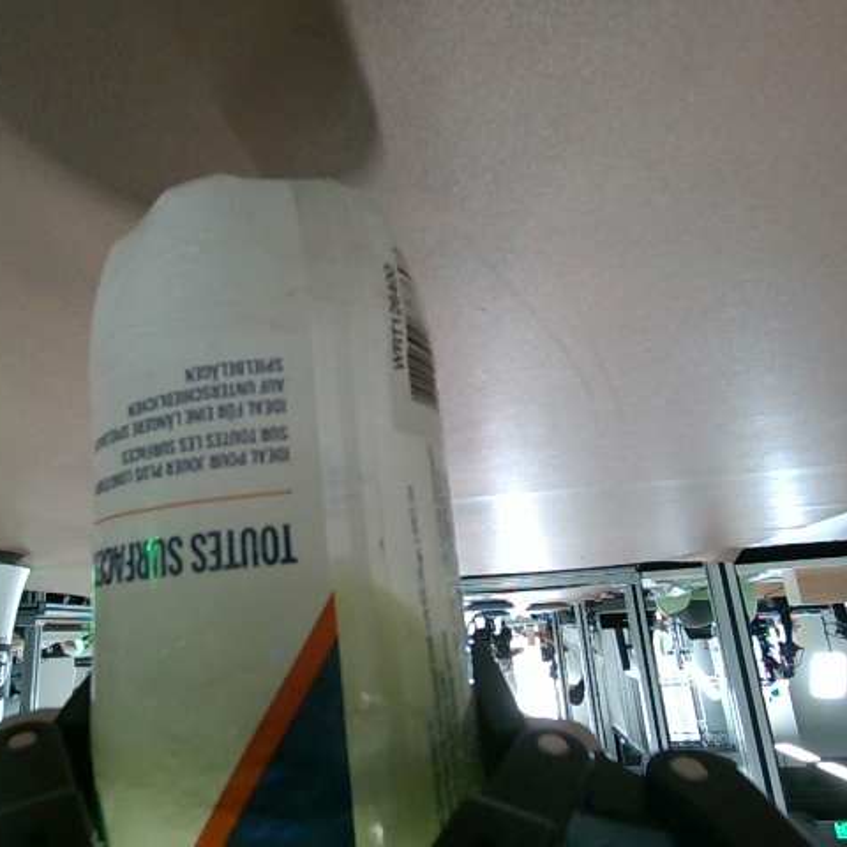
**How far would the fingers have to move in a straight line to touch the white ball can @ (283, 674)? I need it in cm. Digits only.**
6.3

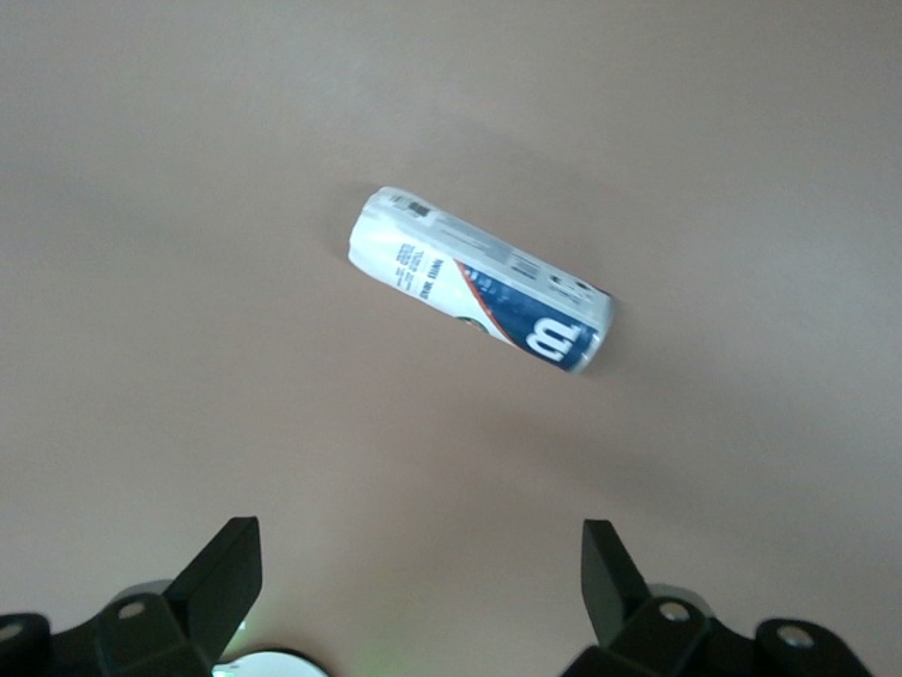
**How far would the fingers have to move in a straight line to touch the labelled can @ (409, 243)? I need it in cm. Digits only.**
30.1

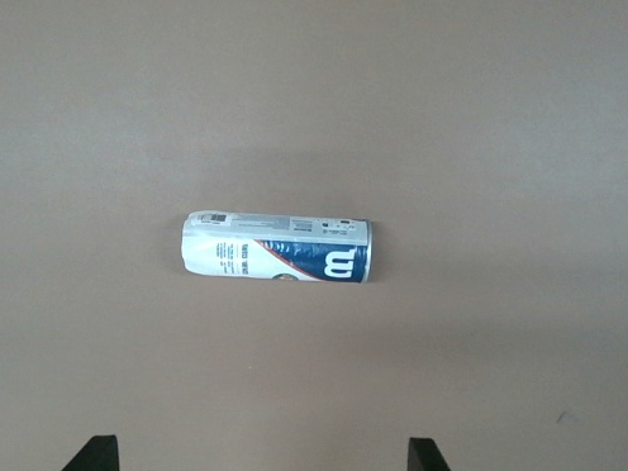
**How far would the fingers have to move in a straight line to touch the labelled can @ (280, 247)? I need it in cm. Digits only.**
39.4

